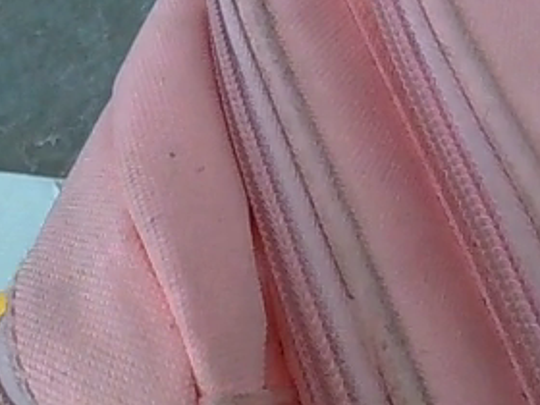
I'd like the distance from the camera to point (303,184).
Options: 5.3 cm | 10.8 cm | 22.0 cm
10.8 cm

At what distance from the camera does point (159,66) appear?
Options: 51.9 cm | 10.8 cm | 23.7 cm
10.8 cm

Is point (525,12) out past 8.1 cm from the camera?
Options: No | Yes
Yes

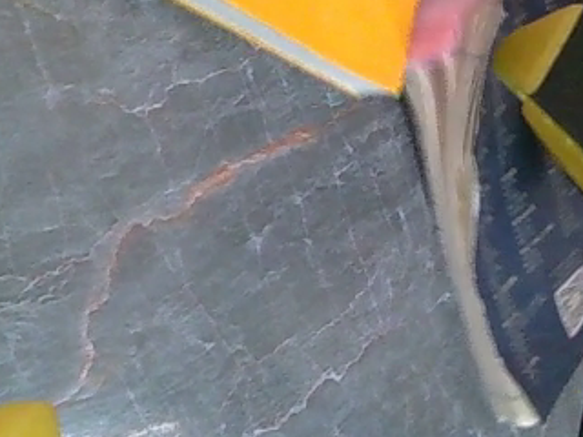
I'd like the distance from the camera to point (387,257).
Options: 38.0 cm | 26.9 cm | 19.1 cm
26.9 cm

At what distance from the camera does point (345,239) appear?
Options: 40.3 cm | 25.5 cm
25.5 cm

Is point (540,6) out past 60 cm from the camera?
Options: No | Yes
No

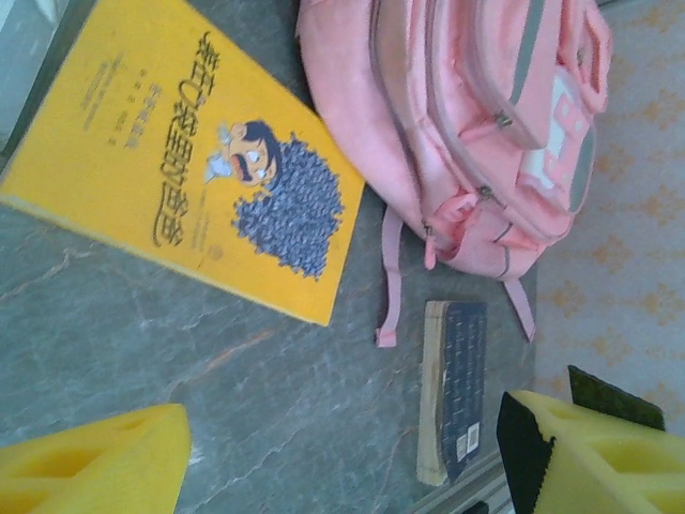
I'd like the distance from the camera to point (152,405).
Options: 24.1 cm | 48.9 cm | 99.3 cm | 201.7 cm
24.1 cm

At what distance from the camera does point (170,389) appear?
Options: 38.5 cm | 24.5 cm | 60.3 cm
24.5 cm

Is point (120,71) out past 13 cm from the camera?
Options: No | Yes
Yes

